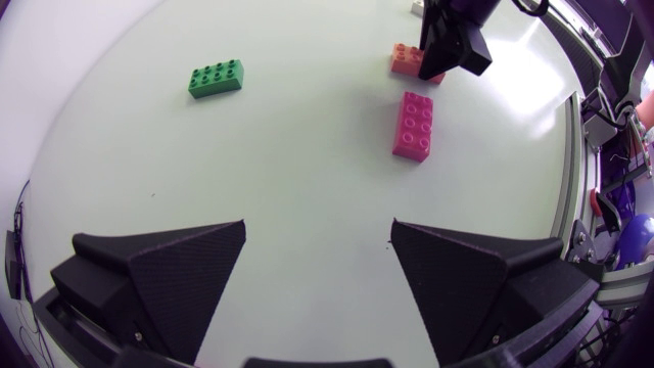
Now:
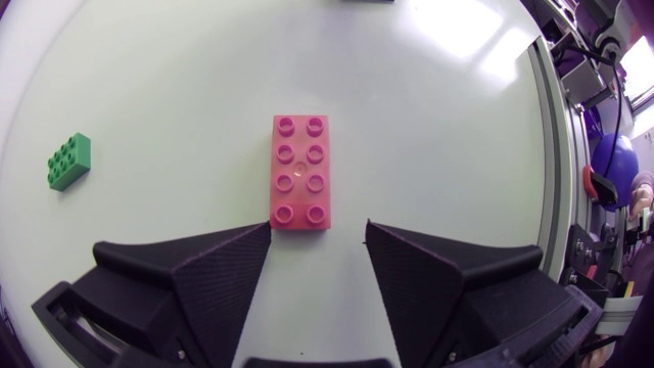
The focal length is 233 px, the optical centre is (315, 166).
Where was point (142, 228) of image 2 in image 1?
[291, 134]
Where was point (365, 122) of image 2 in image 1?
[449, 113]
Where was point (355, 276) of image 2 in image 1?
[433, 197]
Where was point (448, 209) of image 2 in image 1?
[490, 177]
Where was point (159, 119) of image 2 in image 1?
[319, 73]
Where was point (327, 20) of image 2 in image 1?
hidden
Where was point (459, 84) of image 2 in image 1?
[507, 109]
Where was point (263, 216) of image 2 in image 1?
[386, 145]
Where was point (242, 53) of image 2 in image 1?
[380, 54]
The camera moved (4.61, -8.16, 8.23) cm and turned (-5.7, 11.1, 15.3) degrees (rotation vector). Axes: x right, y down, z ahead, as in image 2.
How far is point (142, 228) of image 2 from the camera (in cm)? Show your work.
Same point in image 1: (291, 134)
Lens distortion: too large to triangulate
Estimated depth ~ 12.4 cm
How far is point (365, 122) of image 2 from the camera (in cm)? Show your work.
Same point in image 1: (449, 113)
Lens distortion: too large to triangulate
Estimated depth ~ 15.2 cm
